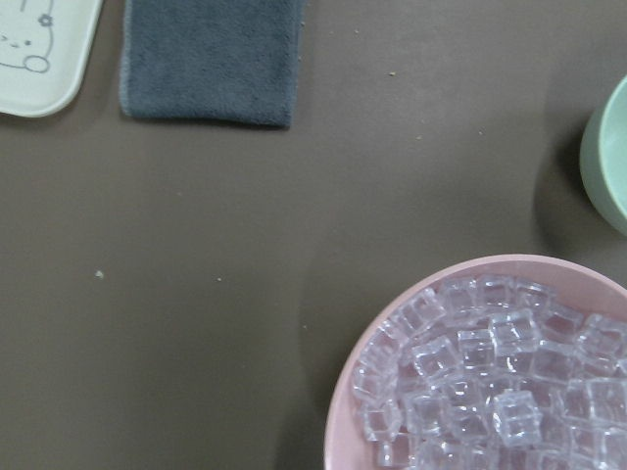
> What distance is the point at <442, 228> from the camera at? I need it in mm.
Approximately 334mm.
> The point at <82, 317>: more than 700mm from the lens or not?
no
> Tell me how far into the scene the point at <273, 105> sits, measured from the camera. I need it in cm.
Estimated at 32.4cm.
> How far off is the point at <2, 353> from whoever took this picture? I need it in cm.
It's roughly 31.5cm from the lens.
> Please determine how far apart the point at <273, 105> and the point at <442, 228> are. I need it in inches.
About 6.0in, straight-line.
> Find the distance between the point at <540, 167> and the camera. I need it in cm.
It's roughly 34.1cm from the lens.
